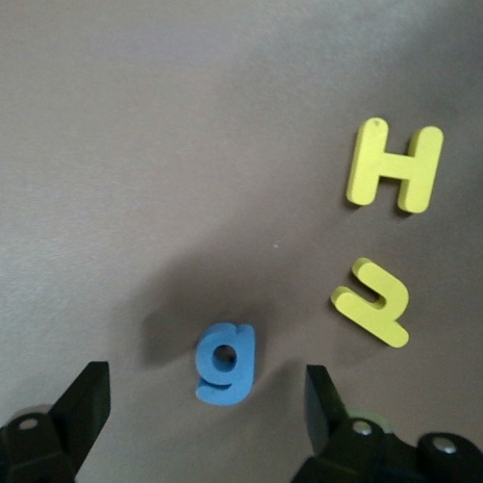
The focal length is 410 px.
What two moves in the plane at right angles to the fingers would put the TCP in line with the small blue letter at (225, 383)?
right by 8 millimeters / up by 3 millimeters

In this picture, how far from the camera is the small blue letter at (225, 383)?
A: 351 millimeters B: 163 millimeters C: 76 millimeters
B

